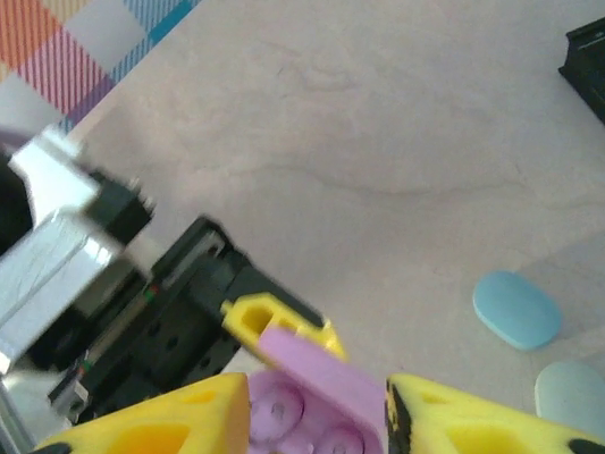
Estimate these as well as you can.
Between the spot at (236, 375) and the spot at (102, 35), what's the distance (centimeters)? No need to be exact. 68 centimeters
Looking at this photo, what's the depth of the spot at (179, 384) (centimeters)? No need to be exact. 20 centimeters
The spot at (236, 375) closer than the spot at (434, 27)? yes
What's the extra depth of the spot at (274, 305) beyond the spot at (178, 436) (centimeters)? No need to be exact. 10 centimeters
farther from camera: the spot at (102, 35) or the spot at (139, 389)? the spot at (102, 35)
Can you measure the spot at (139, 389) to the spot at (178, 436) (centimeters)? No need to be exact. 10 centimeters
